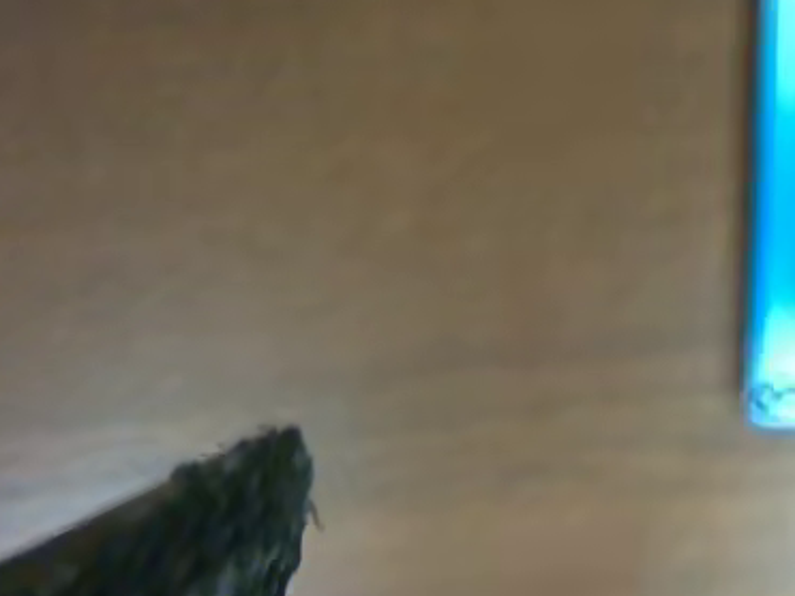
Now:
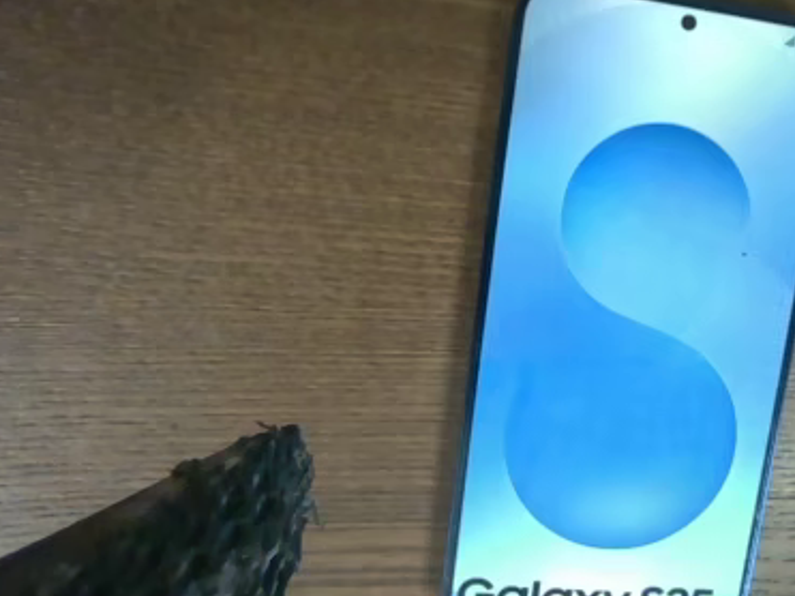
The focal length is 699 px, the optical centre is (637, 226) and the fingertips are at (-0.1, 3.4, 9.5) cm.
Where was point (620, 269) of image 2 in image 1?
out of view
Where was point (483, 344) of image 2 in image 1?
[760, 206]
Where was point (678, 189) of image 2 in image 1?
out of view
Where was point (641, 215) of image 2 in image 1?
out of view
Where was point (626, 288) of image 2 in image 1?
out of view
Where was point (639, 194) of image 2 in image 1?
out of view
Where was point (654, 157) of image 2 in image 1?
out of view
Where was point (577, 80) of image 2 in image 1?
out of view
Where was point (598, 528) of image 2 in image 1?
out of view
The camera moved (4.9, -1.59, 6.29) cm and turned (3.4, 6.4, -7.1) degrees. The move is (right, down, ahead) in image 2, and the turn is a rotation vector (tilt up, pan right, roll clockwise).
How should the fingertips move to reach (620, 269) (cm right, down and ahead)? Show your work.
Same point in image 1: out of view, so can't triangulate
Depth ≈ 16.2 cm
Right of the camera = (x − centre x) × depth ÷ focal length = (620 − 637) × 16.2 ÷ 699 = -0.4 cm
Down from the camera = (y − centre y) × depth ÷ focal length = (269 − 226) × 16.2 ÷ 699 = 1.0 cm
Offset = (right, down, depth) − fingertips = (-0.4, 1.0, 16.2) − (-0.1, 3.4, 9.5) = (-0.3, -2.4, 6.7) cm
Would closing now pinch that exact spot? no
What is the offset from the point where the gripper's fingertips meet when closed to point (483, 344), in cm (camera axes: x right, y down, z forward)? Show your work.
Same point in image 1: (760, 206)
Lens distortion: small
With the camera's turn undone = (760, 206) rotated by (-3.4, -6.4, 7.1) degrees = (680, 258)
Parallax in x = 680 − 483 = 197 px
Pixels from centre = 680 − 637 = 43 px
Depth = (focal length × move right − pixels from centre × move ahead) ÷ parallax = (699 × 4.9 − 43 × 6.29) ÷ 197 = (3425.1 − 270.47) ÷ 197 = 3154.63 ÷ 197 = 16.0 cm
Right of the camera = (x − centre x) × depth ÷ focal length = (483 − 637) × 16.0 ÷ 699 = -3.5 cm
Down from the camera = (y − centre y) × depth ÷ focal length = (344 − 226) × 16.0 ÷ 699 = 2.7 cm
Offset = (right, down, depth) − fingertips = (-3.5, 2.7, 16.0) − (-0.1, 3.4, 9.5) = (-3.4, -0.7, 6.5) cm
Would closing now pinch that exact spot? no
